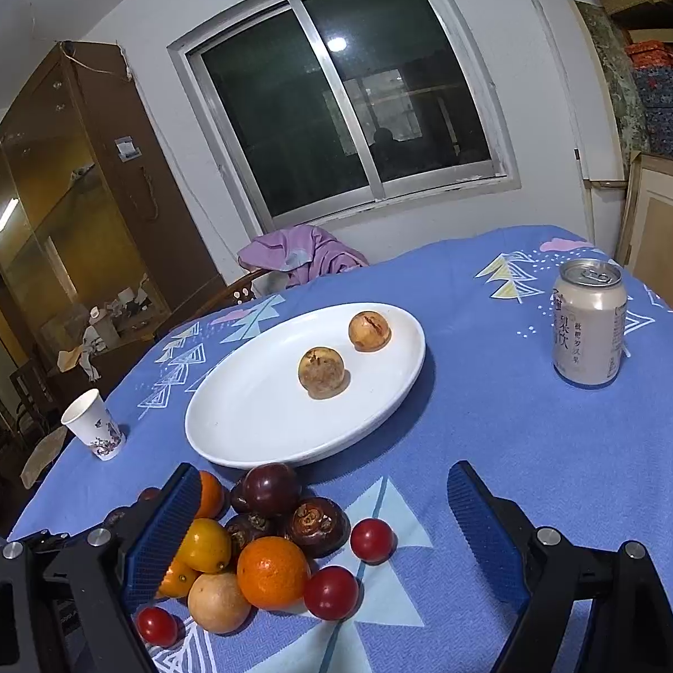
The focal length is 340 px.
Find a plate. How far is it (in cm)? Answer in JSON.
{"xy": [240, 406], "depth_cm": 37.7}
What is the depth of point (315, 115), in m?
1.167
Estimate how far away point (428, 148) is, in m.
1.158
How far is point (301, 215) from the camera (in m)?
1.461
